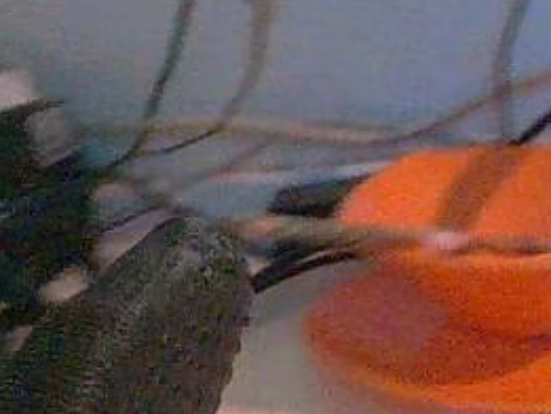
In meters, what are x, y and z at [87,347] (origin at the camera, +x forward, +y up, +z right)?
(0.074, -0.012, -0.015)

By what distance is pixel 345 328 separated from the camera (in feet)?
1.27

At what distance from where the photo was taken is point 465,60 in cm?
54.3

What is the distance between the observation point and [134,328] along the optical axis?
0.251ft

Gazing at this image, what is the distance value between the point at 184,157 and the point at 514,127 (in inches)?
9.26

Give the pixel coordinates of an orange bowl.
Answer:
(530, 231)

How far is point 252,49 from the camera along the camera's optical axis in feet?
1.95

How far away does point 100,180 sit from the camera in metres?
0.62

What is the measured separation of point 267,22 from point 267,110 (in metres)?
0.06

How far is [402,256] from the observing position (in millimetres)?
333

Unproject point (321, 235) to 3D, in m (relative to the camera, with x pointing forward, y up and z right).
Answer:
(0.323, -0.011, 0.018)

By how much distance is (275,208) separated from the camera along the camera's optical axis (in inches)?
22.23

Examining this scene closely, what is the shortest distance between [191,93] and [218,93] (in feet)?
0.07

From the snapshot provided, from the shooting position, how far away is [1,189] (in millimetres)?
570
